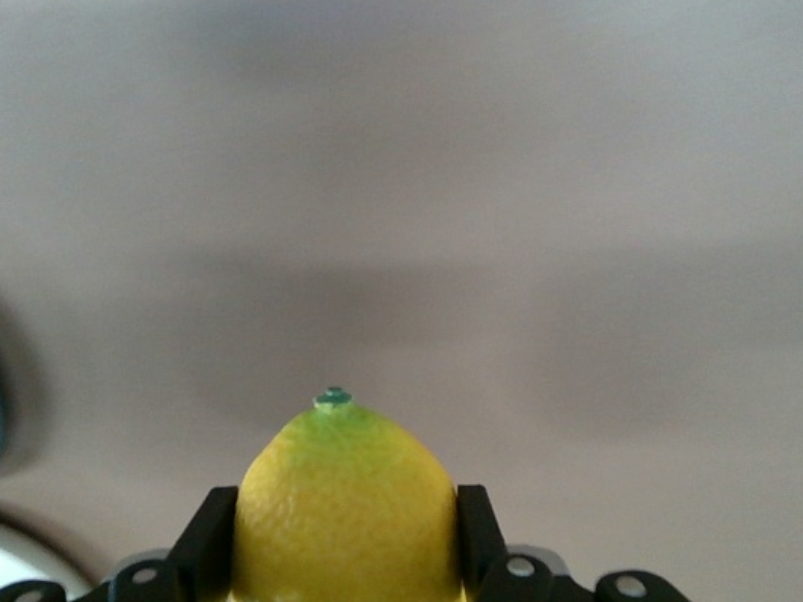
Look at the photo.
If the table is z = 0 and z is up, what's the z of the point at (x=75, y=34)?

About 0.000 m.

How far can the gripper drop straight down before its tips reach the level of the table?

About 0.113 m.

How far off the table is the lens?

About 0.223 m.

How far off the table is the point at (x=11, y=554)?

About 0.026 m.

